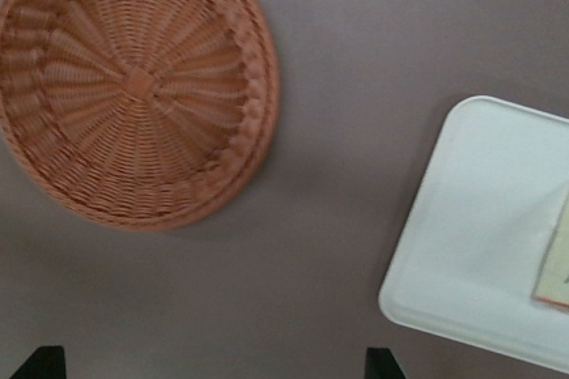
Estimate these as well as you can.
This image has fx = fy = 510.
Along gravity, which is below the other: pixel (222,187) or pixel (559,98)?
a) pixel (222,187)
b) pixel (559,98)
b)

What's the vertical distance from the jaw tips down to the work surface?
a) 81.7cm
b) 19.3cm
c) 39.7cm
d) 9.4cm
c)

